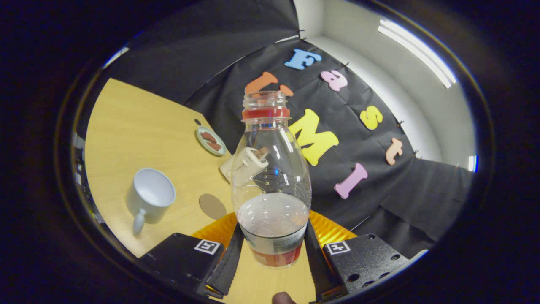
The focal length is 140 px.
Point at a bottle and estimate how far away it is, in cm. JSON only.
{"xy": [271, 183], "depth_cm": 8.5}
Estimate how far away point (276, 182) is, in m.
0.086
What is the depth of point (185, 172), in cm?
36.4
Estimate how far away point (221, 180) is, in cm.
49.5
